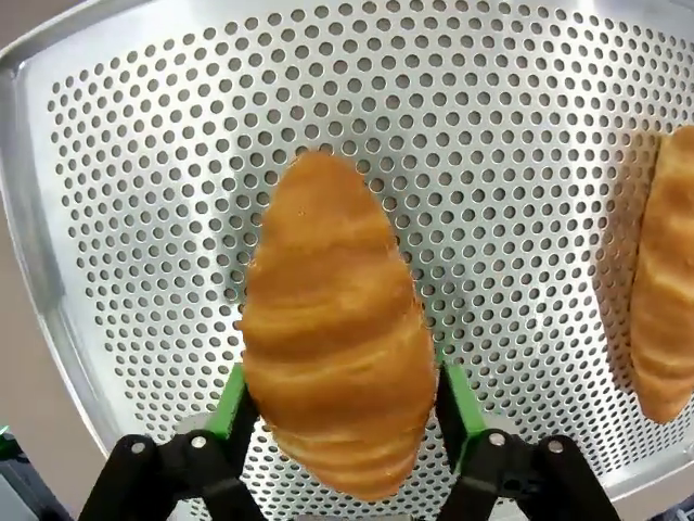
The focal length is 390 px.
Q1. Looking at the bread seen at 335,327, how wide is it, in centimetres? Tell me briefly.
A1. My estimate is 6.0 centimeters.

Q2. Checking: how far is the bread seen at 335,327 from my camera right now, in centimetres? Tell me briefly.
A2. It's 10.9 centimeters away.

Q3. From this vantage point, how far off is the tray seen at 488,129, in centimetres? Tell me briefly.
A3. Close to 12.8 centimeters.

